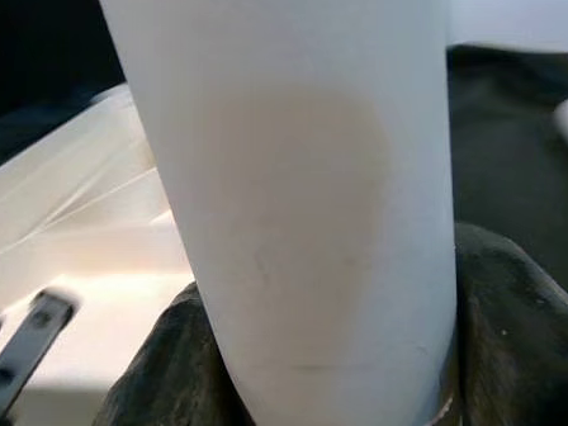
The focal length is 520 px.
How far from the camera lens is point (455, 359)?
0.069 metres

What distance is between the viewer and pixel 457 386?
7.0 cm

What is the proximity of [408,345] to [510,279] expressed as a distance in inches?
0.68

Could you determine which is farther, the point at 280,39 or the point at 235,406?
the point at 235,406

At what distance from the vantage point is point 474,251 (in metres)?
0.071

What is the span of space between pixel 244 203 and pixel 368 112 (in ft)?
0.053

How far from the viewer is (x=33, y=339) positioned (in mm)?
168

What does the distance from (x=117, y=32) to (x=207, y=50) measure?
0.011 metres

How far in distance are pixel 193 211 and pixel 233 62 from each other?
1.7cm

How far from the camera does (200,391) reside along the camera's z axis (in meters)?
0.062

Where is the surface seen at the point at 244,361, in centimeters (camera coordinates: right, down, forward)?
(-0.5, 1.8, 6.3)

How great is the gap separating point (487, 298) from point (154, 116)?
4.6 cm

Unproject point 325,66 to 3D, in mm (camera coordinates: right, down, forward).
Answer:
(4, -15, 51)

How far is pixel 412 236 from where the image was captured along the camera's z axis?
0.185 feet

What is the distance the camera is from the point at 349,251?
0.055m

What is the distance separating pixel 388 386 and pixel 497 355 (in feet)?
0.044

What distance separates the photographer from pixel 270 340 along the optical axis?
60mm

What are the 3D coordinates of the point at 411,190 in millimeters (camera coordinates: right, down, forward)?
(14, -2, 55)

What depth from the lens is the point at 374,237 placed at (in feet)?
0.181
